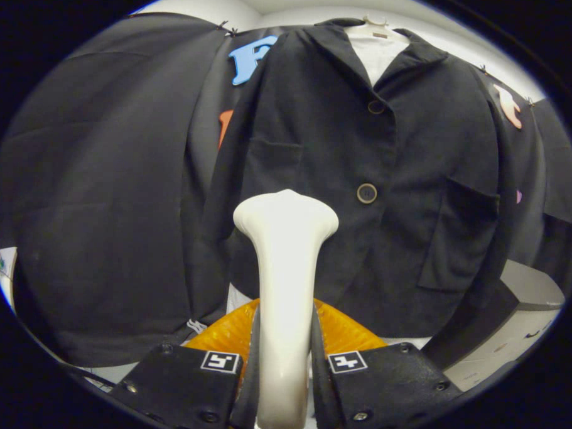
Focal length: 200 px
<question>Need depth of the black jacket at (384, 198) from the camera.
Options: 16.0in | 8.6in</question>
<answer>8.6in</answer>
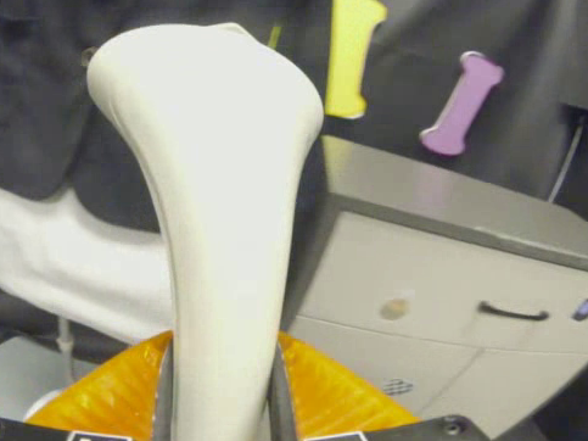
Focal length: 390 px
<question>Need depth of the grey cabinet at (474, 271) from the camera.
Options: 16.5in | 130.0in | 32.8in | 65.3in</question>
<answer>16.5in</answer>
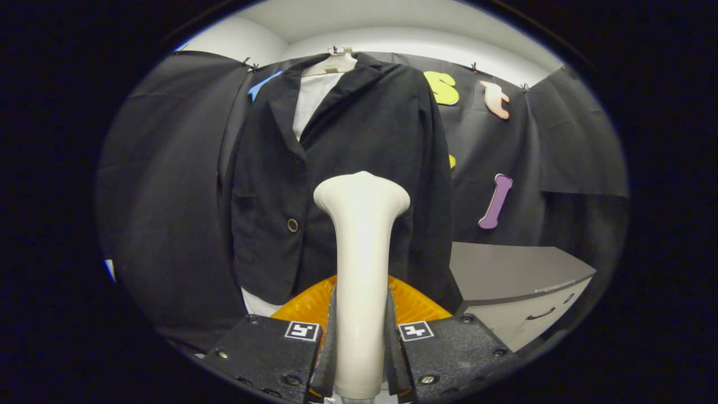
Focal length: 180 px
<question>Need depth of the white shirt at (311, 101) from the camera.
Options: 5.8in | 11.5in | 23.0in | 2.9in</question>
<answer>11.5in</answer>
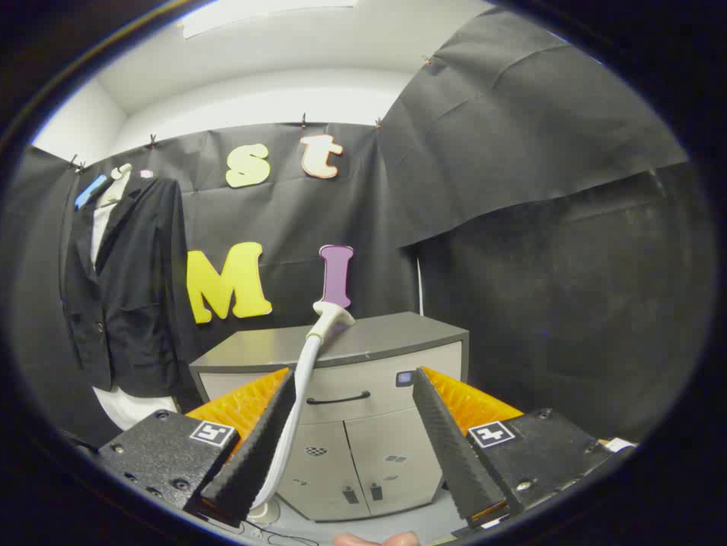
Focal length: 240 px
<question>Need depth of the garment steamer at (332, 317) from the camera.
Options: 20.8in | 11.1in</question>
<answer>20.8in</answer>
